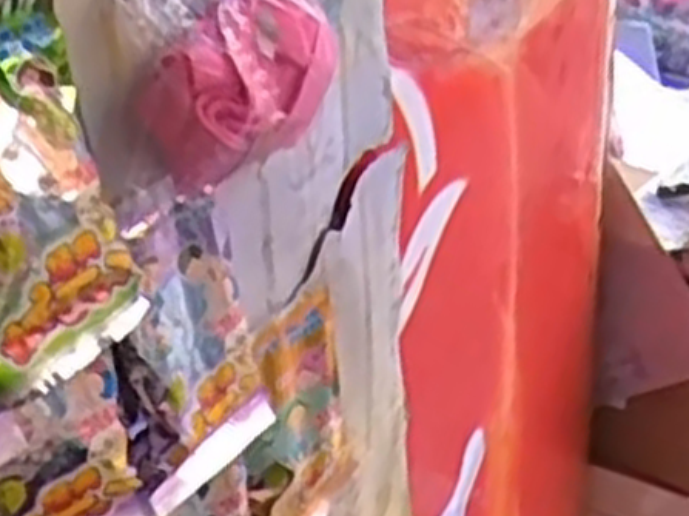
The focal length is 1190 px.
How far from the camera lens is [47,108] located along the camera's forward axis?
35.3 centimetres

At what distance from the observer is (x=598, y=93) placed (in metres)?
0.717

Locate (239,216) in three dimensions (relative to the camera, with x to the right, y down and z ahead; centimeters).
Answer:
(-3.9, -1.6, 44.8)

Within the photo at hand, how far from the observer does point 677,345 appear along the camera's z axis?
0.803 meters

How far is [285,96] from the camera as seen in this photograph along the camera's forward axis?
401 millimetres

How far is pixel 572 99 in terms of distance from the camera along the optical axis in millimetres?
693

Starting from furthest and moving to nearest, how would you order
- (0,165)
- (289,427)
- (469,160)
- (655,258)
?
(655,258) > (469,160) > (289,427) > (0,165)

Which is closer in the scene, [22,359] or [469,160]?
[22,359]

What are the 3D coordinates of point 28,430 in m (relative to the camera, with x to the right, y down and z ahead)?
(-0.099, 0.054, 0.369)

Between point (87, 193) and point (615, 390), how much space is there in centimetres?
57.0

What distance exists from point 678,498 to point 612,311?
0.503ft

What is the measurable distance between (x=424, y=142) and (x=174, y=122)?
202mm

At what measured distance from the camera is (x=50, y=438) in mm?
376

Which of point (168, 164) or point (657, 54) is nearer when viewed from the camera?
point (168, 164)

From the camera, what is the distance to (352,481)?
565mm

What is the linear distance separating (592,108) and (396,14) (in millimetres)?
231

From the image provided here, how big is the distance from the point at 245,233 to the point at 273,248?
2.2 centimetres

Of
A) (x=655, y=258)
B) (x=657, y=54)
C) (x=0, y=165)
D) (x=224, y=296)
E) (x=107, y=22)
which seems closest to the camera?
(x=0, y=165)

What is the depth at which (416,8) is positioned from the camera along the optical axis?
53.0 cm

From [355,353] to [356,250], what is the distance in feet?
0.163

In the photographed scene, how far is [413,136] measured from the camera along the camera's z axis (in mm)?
550

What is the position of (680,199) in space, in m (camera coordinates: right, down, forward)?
(0.229, -0.040, 0.831)
